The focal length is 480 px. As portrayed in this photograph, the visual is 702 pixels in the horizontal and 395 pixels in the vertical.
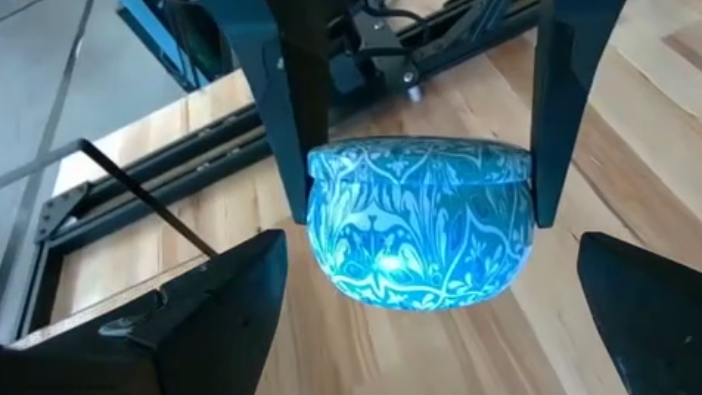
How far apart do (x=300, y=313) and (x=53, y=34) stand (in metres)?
3.947

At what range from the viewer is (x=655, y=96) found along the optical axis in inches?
14.41

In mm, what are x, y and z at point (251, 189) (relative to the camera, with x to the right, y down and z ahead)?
(-100, -9, 497)

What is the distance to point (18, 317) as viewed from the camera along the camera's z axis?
0.490 meters

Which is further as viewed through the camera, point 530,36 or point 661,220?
point 530,36

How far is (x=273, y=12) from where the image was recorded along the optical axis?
0.126m

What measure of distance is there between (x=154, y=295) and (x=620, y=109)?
39.9 centimetres

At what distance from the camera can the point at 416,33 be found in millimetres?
508

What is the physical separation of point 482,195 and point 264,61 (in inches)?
2.69

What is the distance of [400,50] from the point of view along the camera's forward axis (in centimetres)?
47.4

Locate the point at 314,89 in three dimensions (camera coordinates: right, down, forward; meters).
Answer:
(-0.011, -0.034, 0.148)

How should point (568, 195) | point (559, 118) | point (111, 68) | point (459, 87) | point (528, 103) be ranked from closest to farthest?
point (559, 118)
point (568, 195)
point (528, 103)
point (459, 87)
point (111, 68)

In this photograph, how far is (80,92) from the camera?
9.272 ft

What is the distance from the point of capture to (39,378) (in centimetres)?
4.5

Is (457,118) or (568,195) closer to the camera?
(568,195)

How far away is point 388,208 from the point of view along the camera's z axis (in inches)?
4.34

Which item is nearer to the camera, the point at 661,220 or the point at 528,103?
the point at 661,220

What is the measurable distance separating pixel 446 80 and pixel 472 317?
251 millimetres

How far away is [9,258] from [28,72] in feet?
5.468

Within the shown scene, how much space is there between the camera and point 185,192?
52.8 centimetres

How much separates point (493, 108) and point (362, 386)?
0.264 metres

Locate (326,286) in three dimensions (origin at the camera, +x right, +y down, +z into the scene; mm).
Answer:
(-19, 72, 393)

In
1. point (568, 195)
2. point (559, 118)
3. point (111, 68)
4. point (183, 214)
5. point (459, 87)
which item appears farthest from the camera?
point (111, 68)
